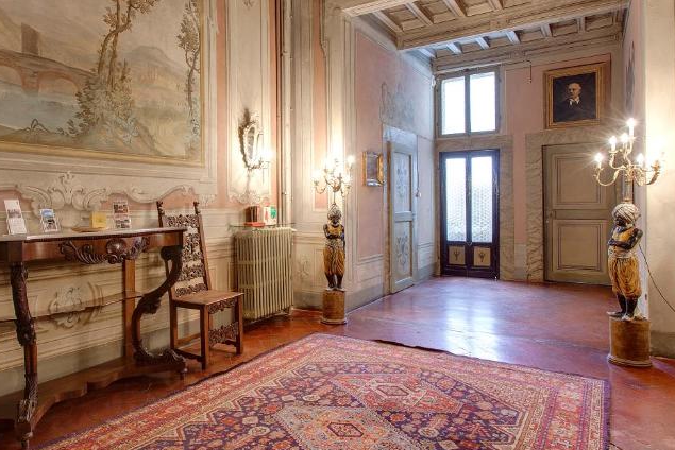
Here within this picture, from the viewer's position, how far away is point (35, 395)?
7.99ft

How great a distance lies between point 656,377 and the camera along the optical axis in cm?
365

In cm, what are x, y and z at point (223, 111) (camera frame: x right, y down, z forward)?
(-109, -108, 445)

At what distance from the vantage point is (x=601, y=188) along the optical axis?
25.3 ft

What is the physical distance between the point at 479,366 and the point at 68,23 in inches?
146

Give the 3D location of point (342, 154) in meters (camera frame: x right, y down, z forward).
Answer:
(0.03, -0.78, 5.34)

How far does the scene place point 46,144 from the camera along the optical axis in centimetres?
287

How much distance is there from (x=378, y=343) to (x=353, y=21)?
3.71m

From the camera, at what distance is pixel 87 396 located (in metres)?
2.92

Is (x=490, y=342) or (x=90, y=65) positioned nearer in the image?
(x=90, y=65)

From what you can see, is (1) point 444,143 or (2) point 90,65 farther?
(1) point 444,143

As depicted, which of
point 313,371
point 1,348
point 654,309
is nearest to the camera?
point 1,348

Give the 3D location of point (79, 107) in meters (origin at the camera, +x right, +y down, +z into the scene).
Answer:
(-1.76, -0.80, 3.07)

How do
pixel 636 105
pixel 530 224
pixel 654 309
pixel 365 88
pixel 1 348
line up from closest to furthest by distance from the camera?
pixel 1 348 < pixel 654 309 < pixel 636 105 < pixel 365 88 < pixel 530 224

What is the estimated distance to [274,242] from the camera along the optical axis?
479 centimetres

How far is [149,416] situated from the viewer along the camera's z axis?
8.64 ft

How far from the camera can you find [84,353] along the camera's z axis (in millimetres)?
3191

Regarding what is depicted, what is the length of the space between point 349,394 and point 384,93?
4.66 metres

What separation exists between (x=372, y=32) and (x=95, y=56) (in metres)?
4.07

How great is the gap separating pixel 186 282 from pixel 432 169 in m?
5.87

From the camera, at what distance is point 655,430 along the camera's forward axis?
280cm

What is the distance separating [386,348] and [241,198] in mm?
1962

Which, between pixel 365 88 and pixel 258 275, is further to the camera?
pixel 365 88
